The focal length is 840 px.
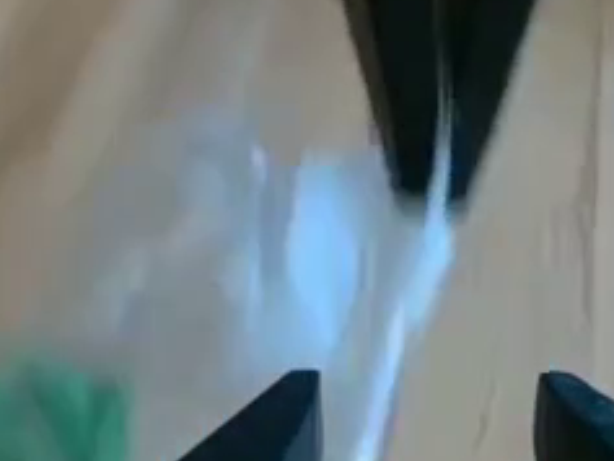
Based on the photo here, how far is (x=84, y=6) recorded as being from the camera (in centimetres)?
33.0

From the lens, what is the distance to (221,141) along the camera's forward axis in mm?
328

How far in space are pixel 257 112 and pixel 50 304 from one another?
115 mm

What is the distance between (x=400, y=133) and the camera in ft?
0.411

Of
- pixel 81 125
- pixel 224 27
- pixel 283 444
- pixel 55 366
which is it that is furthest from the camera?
pixel 224 27

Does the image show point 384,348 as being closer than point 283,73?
Yes

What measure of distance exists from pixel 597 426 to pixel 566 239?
0.998 ft

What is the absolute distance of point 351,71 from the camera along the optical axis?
1.208 ft

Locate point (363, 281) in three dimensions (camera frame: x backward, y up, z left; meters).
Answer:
(-0.325, -0.020, -0.023)

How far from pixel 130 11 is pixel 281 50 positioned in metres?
0.063

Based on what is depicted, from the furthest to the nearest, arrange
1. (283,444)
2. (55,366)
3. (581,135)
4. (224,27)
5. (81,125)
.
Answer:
1. (581,135)
2. (224,27)
3. (81,125)
4. (55,366)
5. (283,444)

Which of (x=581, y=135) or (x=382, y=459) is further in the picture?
(x=581, y=135)

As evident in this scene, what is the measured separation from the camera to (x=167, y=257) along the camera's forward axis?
0.298 m

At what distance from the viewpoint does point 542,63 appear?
1.376ft

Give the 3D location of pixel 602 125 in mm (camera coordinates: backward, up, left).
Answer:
(-417, 53, -150)

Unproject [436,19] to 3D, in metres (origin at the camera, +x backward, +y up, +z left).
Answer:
(-0.124, 0.031, -0.019)

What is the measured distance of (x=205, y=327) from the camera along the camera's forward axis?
0.958 ft

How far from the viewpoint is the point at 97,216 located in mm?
295

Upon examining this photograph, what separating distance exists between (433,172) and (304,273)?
0.193m

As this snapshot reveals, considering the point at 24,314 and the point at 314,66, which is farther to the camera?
the point at 314,66

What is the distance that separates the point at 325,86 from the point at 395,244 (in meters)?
0.075

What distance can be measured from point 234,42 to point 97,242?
0.358 ft

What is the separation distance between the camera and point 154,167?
0.312m
